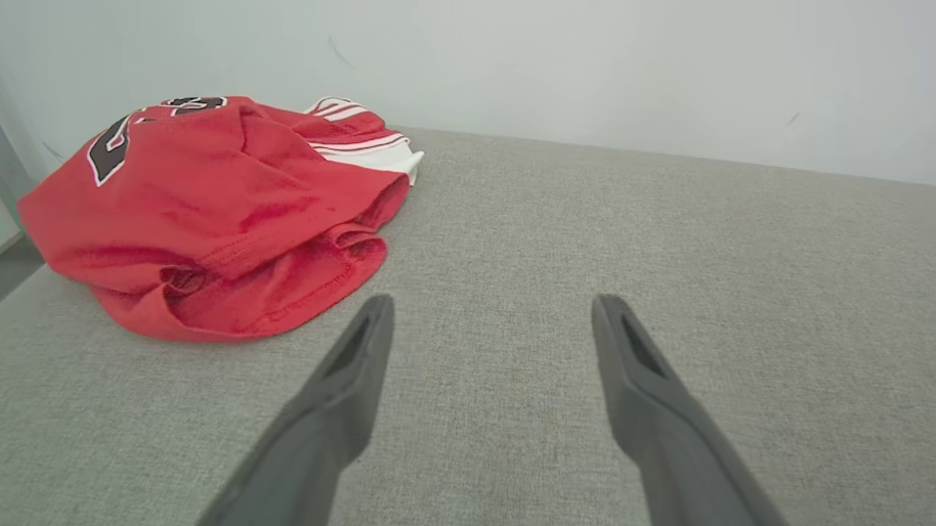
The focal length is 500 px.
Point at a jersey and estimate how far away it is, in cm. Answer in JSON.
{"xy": [222, 212], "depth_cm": 27.6}
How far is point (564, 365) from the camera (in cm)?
24.2
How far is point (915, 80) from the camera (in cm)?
54.6
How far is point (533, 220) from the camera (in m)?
0.333
